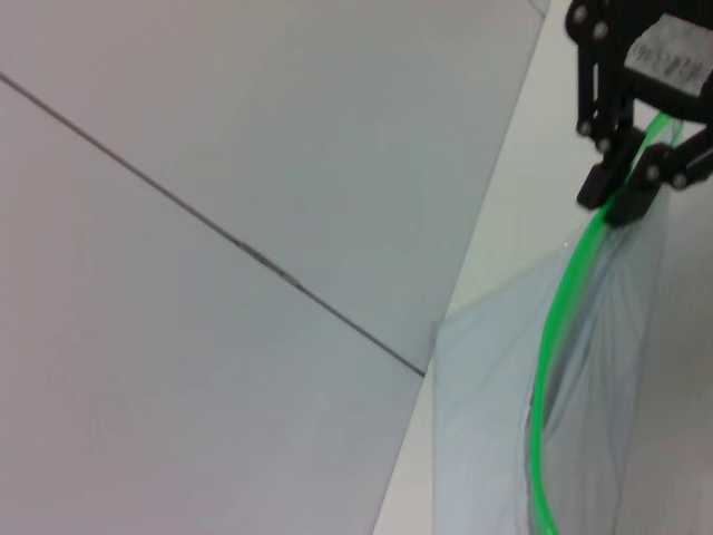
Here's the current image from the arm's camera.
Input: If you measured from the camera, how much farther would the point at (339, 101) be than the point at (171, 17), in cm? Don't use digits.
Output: seven centimetres
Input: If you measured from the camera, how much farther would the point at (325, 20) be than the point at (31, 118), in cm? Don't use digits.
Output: thirteen centimetres
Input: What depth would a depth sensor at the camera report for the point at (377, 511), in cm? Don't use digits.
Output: forty-five centimetres
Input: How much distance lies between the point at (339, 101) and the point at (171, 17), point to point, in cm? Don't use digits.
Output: thirteen centimetres
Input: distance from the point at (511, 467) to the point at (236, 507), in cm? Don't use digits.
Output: sixteen centimetres
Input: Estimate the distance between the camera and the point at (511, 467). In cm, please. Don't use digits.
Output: thirty-eight centimetres
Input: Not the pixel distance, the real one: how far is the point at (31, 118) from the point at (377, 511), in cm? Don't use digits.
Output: thirty-two centimetres
